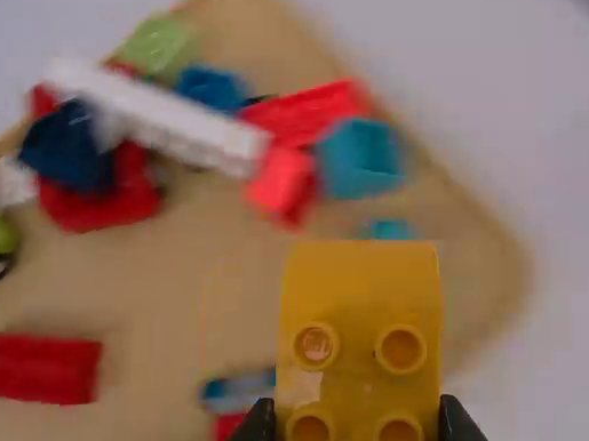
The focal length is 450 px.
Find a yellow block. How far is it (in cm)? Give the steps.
Position in the image: (359, 374)
Endpoints: (276, 378), (441, 383)
Span in the image = √((441 − 276)² + (383 − 378)²) = 165 px
Physical span ≈ 3.2 cm
Distance = focal length × physical span / span in the image = 450 × 3.2 / 165 = 8.7 cm
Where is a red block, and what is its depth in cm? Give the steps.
Position in the image: (36, 369)
Endpoints: (30, 401), (35, 336)
Span in the image = √((35 − 30)² + (401 − 336)²) = 65 px
Physical span ≈ 3.2 cm
Distance = focal length × physical span / span in the image = 450 × 3.2 / 65 = 22.2 cm
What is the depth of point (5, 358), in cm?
22.1
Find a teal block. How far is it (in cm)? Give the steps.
Position in the image: (359, 158)
Endpoints: (350, 120), (366, 196)
Span in the image = √((366 − 350)² + (196 − 120)²) = 78 px
Physical span ≈ 4.0 cm
Distance = focal length × physical span / span in the image = 450 × 4.0 / 78 = 23.1 cm
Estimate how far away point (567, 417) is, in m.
0.208
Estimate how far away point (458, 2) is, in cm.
26.3
